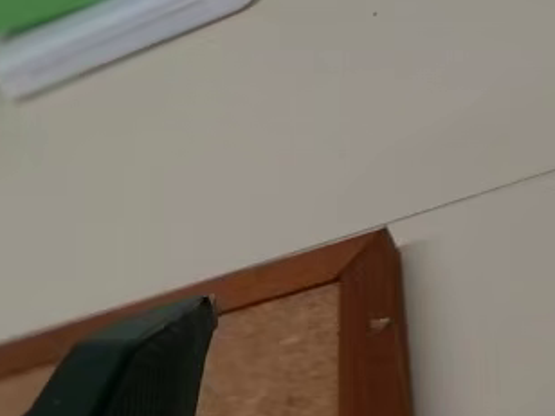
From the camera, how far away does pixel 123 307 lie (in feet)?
0.922

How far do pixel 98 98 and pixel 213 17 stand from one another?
9.1 centimetres

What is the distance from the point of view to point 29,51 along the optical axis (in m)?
0.499

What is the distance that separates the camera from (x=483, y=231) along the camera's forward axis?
0.241m

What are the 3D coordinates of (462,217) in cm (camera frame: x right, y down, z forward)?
(6.7, 0.3, 25.1)

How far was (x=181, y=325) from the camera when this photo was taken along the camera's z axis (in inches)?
3.46

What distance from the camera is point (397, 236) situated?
0.257 meters

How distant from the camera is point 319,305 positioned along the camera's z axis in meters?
0.236

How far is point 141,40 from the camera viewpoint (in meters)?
0.492

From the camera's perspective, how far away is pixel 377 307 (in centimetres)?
22.1

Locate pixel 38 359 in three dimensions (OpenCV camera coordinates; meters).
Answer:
(-0.090, 0.058, 0.282)

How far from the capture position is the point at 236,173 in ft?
1.090

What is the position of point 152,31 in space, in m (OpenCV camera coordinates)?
(-0.080, -0.115, 0.489)

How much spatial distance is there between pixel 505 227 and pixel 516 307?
0.036 m

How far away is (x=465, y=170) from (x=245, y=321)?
102 mm

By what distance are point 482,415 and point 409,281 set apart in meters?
0.060

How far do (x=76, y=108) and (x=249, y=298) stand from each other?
0.855ft
